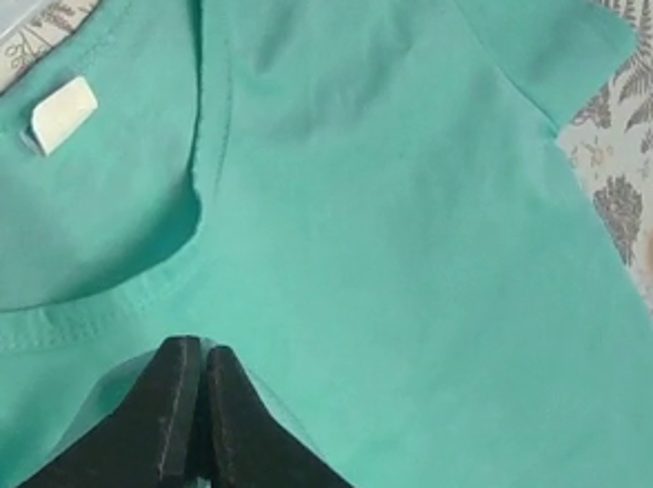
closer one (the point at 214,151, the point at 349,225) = the point at 214,151
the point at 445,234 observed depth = 43.8 centimeters
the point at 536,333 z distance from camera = 49.3 centimeters
